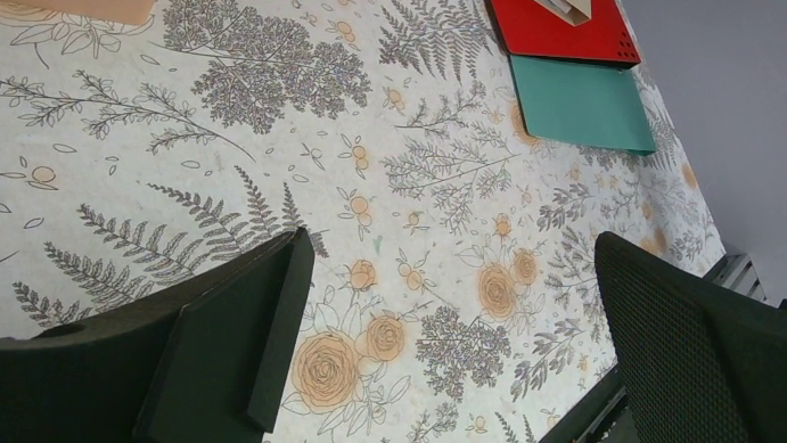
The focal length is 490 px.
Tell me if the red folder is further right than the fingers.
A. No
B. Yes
B
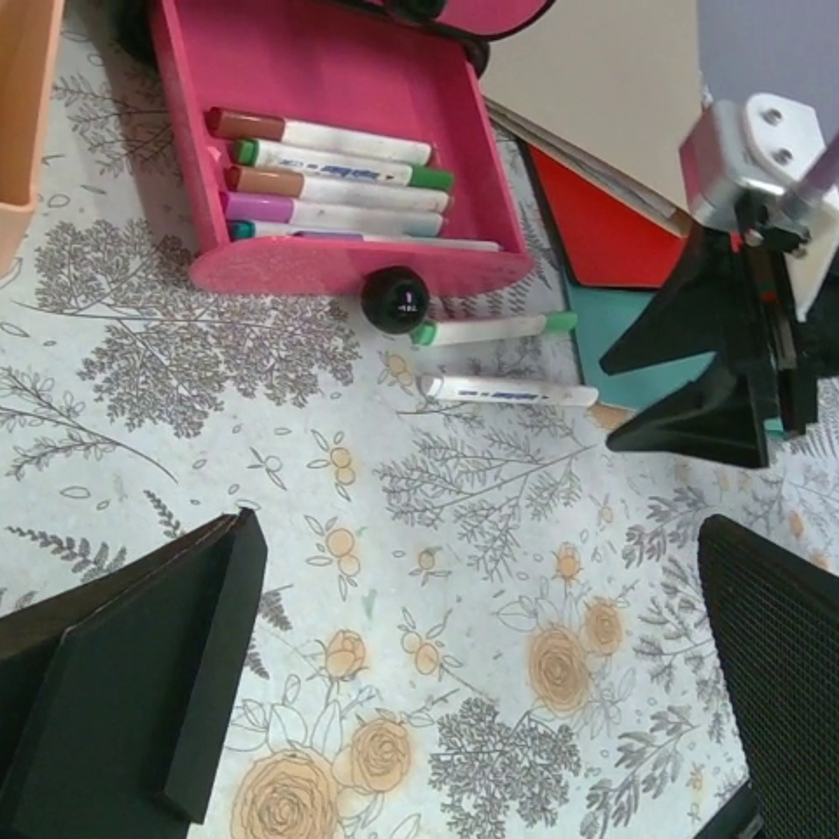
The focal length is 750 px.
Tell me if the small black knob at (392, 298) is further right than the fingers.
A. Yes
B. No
B
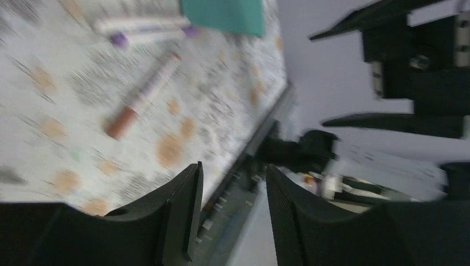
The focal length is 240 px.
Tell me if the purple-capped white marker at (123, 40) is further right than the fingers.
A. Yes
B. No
B
